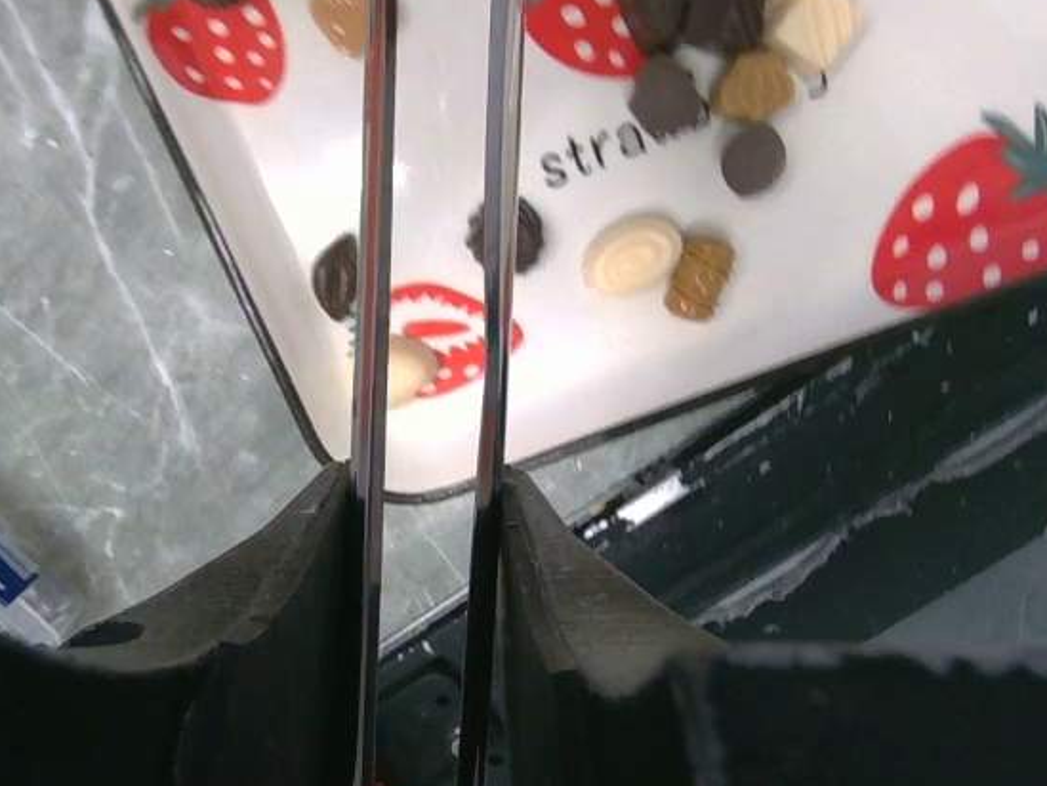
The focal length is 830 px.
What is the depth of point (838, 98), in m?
0.298
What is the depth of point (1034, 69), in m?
0.294
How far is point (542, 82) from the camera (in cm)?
29.9
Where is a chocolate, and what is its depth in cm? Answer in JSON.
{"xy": [666, 102], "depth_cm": 28.6}
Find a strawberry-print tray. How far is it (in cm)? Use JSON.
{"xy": [1004, 132], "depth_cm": 30.0}
